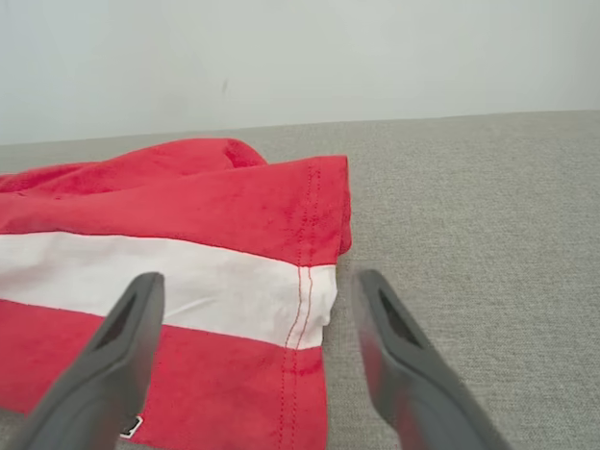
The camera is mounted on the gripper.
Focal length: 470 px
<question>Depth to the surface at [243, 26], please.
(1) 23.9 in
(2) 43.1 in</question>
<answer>(1) 23.9 in</answer>
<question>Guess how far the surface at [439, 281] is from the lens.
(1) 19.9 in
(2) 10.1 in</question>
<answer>(2) 10.1 in</answer>
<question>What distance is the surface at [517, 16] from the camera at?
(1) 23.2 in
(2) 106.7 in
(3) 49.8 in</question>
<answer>(1) 23.2 in</answer>
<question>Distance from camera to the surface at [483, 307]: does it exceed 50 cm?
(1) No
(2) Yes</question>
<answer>(1) No</answer>
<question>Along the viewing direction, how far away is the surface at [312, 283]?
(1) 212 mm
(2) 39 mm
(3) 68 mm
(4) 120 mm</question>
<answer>(1) 212 mm</answer>
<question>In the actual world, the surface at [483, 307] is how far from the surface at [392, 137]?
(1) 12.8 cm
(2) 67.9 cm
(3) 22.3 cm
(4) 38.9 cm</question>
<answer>(3) 22.3 cm</answer>
